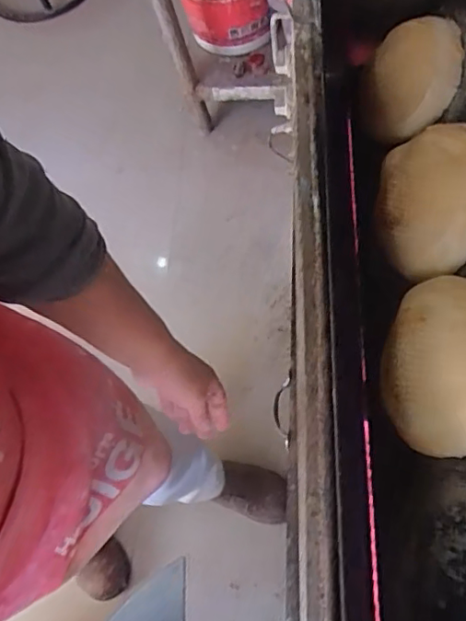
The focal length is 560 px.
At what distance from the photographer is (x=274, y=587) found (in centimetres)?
112.2

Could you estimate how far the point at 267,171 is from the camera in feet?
4.581

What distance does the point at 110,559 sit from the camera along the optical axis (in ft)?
3.829

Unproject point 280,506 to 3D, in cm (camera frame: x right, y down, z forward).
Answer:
(9.6, 36.9, 110.5)

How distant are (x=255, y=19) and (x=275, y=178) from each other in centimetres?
37.8

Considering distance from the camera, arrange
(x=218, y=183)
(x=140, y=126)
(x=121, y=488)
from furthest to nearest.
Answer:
(x=140, y=126), (x=218, y=183), (x=121, y=488)

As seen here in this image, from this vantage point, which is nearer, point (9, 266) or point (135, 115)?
point (9, 266)

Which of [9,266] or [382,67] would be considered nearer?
[9,266]

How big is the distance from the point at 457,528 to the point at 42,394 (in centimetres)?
35.4

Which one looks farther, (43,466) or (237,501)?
(237,501)

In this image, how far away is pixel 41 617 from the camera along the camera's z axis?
113.8cm

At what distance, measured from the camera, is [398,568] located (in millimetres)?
454

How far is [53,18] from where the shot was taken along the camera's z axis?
5.253 ft

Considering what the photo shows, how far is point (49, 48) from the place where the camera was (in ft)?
5.359

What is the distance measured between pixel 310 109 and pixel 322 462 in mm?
427

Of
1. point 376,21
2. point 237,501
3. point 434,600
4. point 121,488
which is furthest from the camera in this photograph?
point 237,501

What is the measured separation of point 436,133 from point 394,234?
4.00 inches

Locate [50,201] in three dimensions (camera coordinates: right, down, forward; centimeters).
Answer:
(-12.9, -8.0, 41.1)

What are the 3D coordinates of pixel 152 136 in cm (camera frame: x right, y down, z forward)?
(-22.2, -49.2, 155.0)

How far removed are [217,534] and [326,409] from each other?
0.684 metres

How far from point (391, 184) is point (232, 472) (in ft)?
2.638

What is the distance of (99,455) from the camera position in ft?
2.150

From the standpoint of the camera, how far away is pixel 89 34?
1588mm
